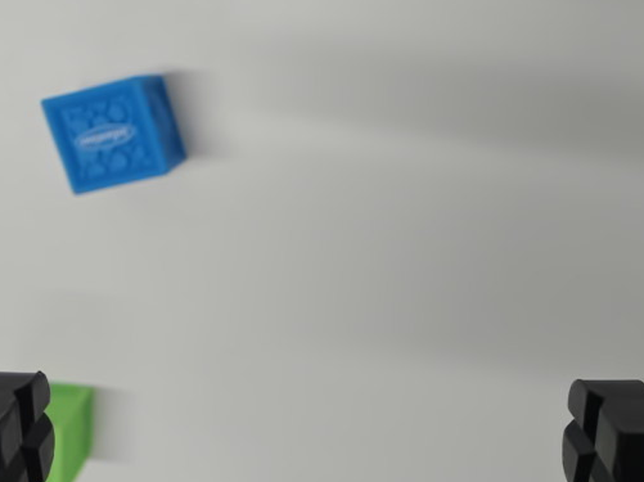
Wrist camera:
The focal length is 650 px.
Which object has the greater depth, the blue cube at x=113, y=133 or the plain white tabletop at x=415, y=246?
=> The plain white tabletop is further.
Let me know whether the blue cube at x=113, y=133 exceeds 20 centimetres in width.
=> No
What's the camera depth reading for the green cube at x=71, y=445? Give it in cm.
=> The depth is 41.3 centimetres.
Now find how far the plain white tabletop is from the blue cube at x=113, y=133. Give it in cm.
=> About 19.4 centimetres apart.
